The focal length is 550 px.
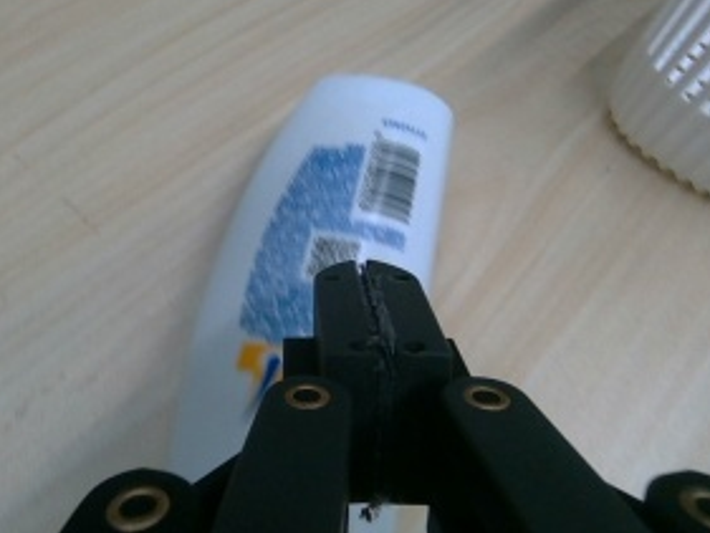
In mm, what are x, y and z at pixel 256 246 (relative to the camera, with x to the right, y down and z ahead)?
(-27, -6, 150)

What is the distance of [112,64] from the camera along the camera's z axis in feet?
0.68

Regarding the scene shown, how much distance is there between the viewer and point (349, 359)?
0.253 ft

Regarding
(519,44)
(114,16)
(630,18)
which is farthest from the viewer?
(630,18)

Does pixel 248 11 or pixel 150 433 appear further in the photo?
pixel 248 11

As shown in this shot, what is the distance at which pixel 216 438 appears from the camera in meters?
0.12

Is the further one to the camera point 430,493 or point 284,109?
point 284,109

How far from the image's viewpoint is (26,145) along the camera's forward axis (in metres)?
0.18

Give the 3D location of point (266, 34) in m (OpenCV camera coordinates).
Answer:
(-0.037, -0.097, 0.227)

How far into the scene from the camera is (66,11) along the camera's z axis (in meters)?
0.22

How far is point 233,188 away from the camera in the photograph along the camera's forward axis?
0.19 m

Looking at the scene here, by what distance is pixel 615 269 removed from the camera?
0.20 meters

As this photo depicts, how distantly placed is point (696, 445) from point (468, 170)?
0.12 metres

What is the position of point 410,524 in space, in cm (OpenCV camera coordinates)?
(1.4, 6.8, 14.5)

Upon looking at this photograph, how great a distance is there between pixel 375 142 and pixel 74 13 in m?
0.15

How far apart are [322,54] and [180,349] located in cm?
13.6

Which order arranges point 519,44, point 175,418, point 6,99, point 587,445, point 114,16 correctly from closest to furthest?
point 175,418, point 587,445, point 6,99, point 114,16, point 519,44

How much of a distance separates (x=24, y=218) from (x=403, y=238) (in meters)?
0.12

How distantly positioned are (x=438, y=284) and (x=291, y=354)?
10.5cm

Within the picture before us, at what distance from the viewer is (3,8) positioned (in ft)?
0.69

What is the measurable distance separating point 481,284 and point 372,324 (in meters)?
0.11

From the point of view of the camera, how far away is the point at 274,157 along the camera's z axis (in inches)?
6.68

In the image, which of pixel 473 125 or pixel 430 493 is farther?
pixel 473 125
